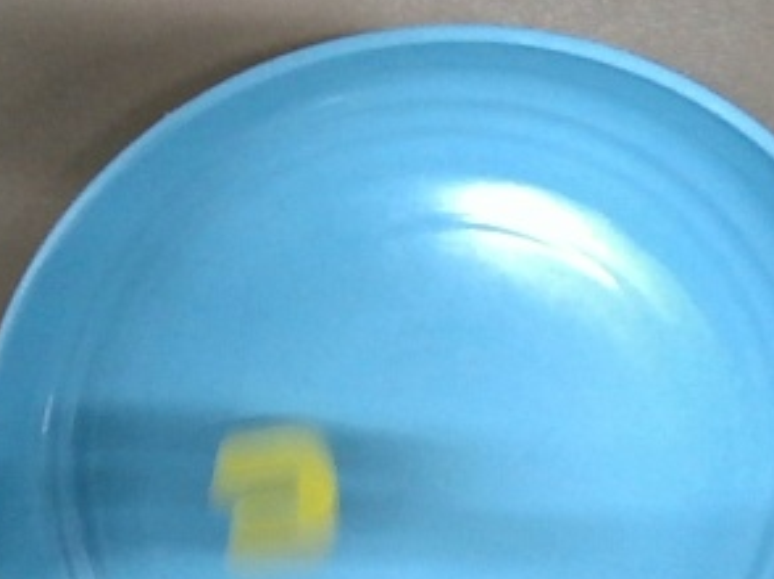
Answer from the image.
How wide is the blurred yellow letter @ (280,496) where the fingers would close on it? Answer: 2.9 centimeters
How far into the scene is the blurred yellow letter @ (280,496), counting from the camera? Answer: 22.2 centimeters
